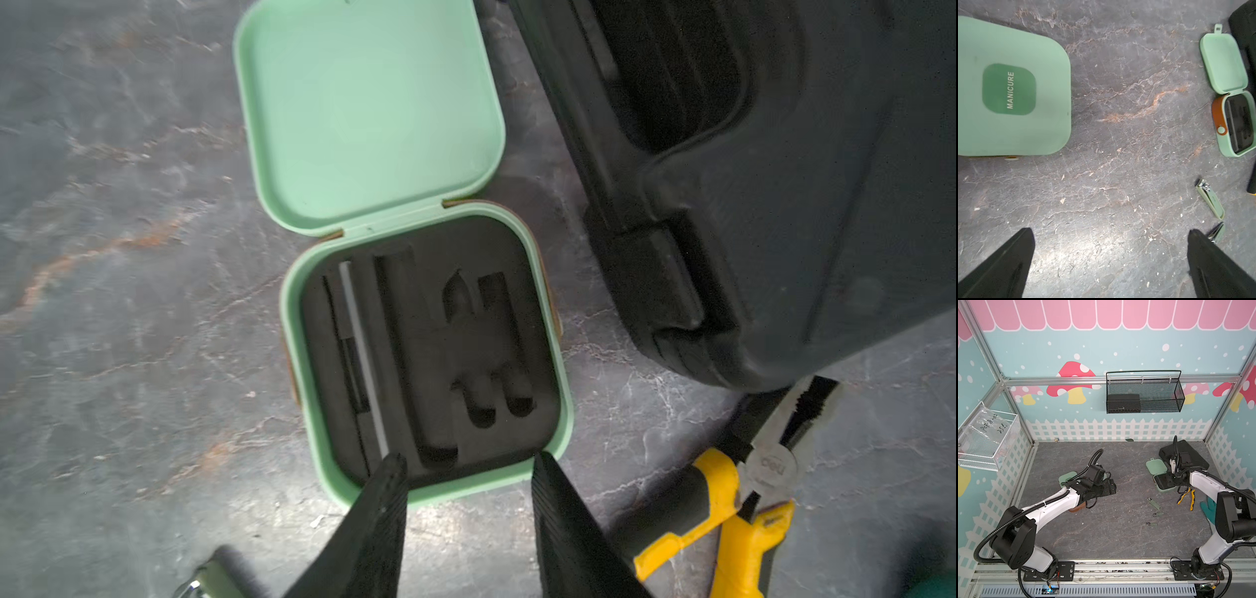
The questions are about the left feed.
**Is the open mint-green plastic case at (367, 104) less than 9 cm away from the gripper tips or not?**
Nope

